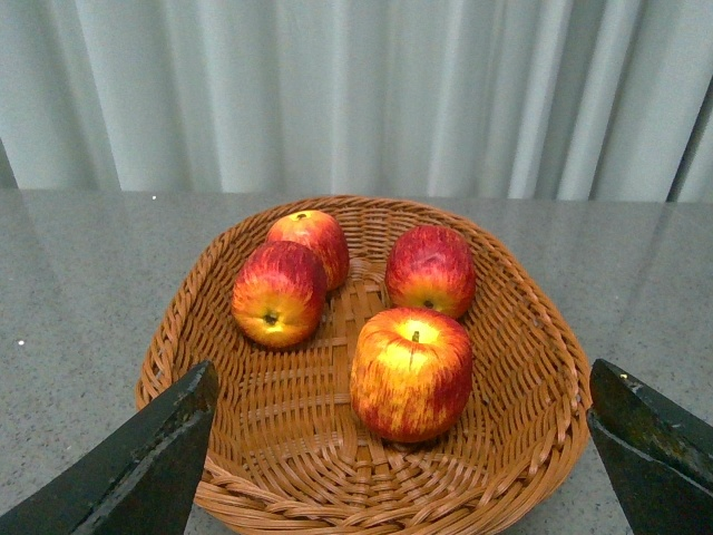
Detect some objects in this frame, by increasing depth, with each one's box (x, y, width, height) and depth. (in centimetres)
red apple: [350, 308, 122, 134]; 22.1 cm
brown wicker basket: [136, 196, 454, 339]; 24.8 cm
red apple: [232, 241, 94, 107]; 29.1 cm
red apple: [384, 225, 92, 93]; 31.7 cm
red apple: [266, 210, 84, 81]; 35.6 cm
white curtain: [0, 0, 713, 202]; 60.5 cm

